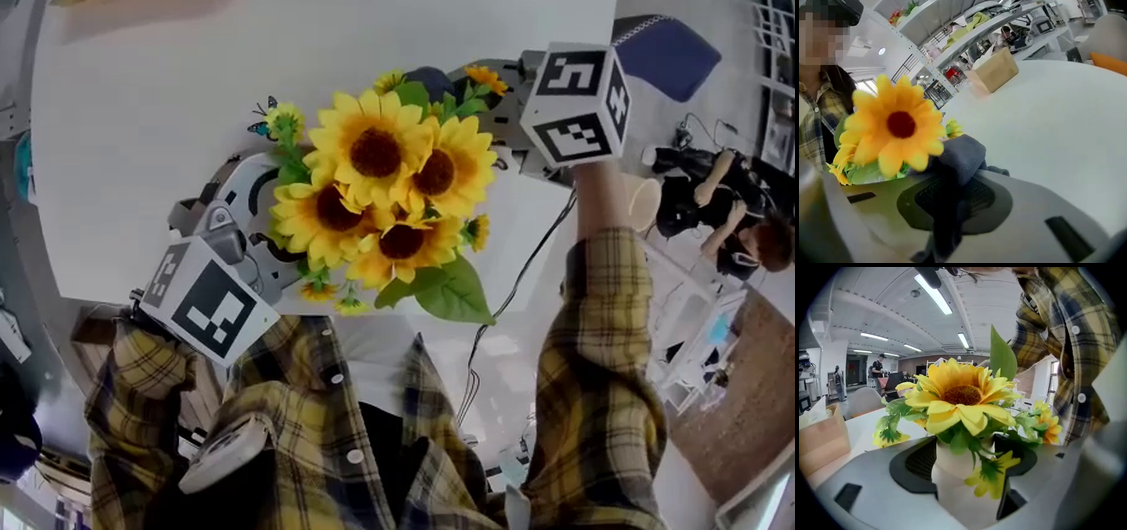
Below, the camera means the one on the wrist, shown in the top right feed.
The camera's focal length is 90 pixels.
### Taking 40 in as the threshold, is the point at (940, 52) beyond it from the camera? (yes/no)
No

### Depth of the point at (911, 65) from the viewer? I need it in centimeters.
It's roughly 433.8 cm from the lens.

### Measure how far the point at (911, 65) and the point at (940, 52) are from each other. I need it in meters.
Estimated: 6.116 m.

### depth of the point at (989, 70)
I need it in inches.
About 8.1 in.

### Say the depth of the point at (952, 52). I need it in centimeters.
I'd estimate 49.0 cm.

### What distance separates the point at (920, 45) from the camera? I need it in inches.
About 29.7 in.

